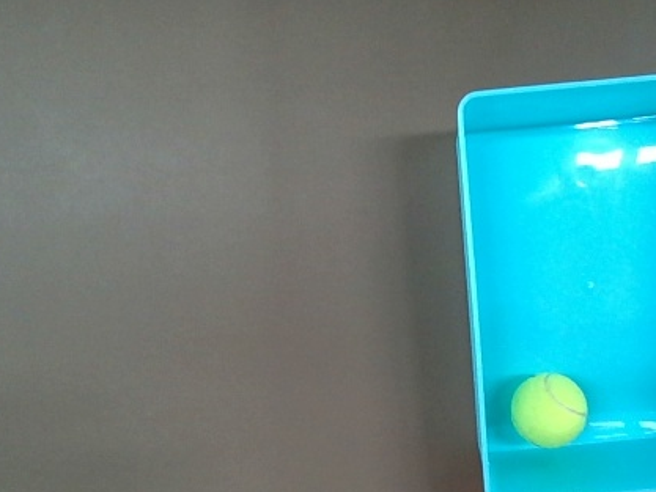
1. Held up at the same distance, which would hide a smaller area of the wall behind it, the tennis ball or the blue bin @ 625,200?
The tennis ball
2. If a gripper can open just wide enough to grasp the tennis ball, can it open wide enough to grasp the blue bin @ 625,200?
No
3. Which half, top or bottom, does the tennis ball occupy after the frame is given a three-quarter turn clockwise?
Top
